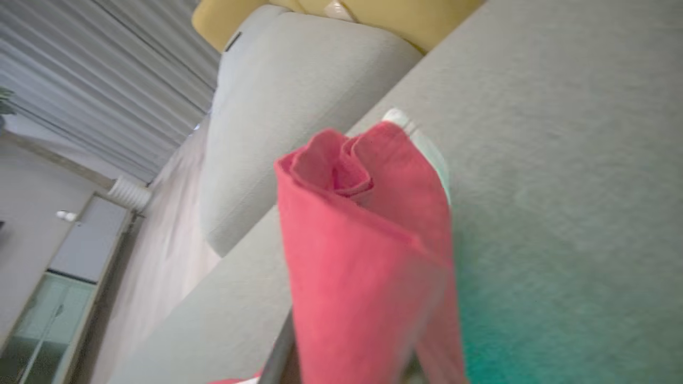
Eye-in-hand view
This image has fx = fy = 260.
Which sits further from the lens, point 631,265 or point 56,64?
Point 56,64
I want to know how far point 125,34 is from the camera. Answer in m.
About 2.53 m
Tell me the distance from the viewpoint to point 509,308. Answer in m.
About 0.12 m
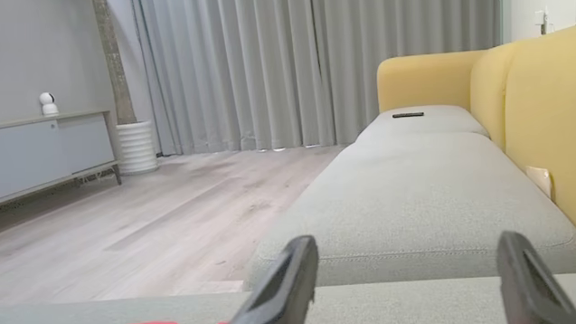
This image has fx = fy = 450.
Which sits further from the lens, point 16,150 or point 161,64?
Point 161,64
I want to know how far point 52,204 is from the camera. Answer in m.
About 2.94 m
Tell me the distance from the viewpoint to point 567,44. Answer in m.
About 0.87 m
